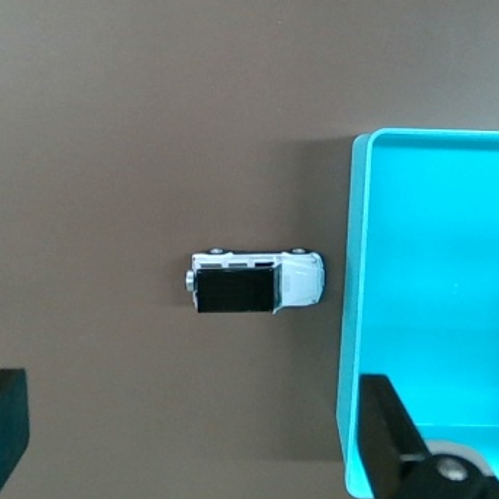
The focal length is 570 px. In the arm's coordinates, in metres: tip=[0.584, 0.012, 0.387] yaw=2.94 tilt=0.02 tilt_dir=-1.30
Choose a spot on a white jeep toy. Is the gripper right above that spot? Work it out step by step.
White jeep toy: pixel (258, 281)
Where the gripper would land: (223, 199)
Offset right in the picture ≈ 0.031 m
Offset up in the picture ≈ -0.069 m
Picture right, in the arm's axes = (cos(yaw), sin(yaw)) = (cos(2.94), sin(2.94)) = (-0.980, 0.200)
Picture up, in the arm's axes = (-sin(yaw), cos(yaw)) = (-0.200, -0.980)
Move = offset right × picture right + offset up × picture up = 0.031 × (-0.980, 0.200) + (-0.069) × (-0.200, -0.980) = (-0.017, 0.074) m
New position = tip + move = (0.584, 0.012) + (-0.017, 0.074) = (0.567, 0.086) m
Distance to move = √((-0.017)² + 0.074²) = 0.076 m
Lined up (within 0.02 m)? 0.076 ≥ 0.02, so no
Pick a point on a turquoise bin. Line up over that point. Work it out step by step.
Turquoise bin: pixel (355, 307)
Where the gripper would land: (223, 199)
Offset right in the picture ≈ 0.113 m
Offset up in the picture ≈ -0.082 m
Picture right, in the arm's axes = (cos(yaw), sin(yaw)) = (cos(2.94), sin(2.94)) = (-0.980, 0.200)
Picture up, in the arm's axes = (-sin(yaw), cos(yaw)) = (-0.200, -0.980)
Move = offset right × picture right + offset up × picture up = 0.113 × (-0.980, 0.200) + (-0.082) × (-0.200, -0.980) = (-0.094, 0.103) m
New position = tip + move = (0.584, 0.012) + (-0.094, 0.103) = (0.490, 0.115) m
Distance to move = √((-0.094)² + 0.103²) = 0.139 m
Already lined up (within 0.02 m)? 0.139 ≥ 0.02, so no
